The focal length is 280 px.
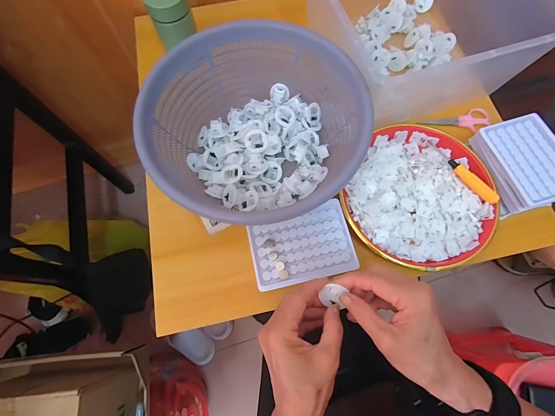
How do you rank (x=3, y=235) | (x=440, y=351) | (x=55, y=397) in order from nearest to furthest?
(x=440, y=351) → (x=55, y=397) → (x=3, y=235)

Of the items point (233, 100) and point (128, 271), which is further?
point (128, 271)

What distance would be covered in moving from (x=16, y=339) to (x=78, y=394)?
0.670 metres

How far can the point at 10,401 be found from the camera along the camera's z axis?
1.096 ft

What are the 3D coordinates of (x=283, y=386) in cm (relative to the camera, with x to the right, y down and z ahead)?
(0.5, 15.3, 23.7)

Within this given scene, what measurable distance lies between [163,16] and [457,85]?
48.2cm

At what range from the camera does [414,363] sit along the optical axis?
23.0 cm

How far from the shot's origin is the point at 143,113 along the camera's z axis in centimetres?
34.1

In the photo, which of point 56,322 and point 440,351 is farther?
point 56,322

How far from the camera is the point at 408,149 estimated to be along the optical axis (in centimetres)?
44.7

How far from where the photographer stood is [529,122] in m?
0.418

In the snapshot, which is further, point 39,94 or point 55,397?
point 39,94

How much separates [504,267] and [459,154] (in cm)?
65.7

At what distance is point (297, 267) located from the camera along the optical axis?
0.352 m

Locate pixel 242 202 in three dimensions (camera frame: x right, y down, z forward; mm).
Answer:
(-48, -7, 378)

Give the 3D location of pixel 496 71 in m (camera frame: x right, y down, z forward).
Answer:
(0.358, -0.224, 0.453)

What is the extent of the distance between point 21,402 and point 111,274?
0.299 metres

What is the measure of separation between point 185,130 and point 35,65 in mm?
467

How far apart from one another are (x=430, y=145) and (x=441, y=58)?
179 millimetres

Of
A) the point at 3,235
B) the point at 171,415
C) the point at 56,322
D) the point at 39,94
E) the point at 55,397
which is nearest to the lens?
the point at 55,397

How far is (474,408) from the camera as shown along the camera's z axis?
0.749ft

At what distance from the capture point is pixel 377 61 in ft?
1.613

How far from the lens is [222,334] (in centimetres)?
79.0
